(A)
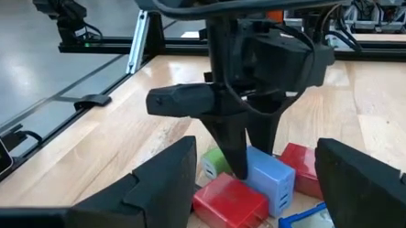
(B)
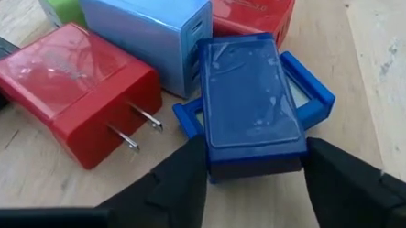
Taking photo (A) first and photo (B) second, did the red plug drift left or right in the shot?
Left

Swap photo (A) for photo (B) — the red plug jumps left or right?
Left

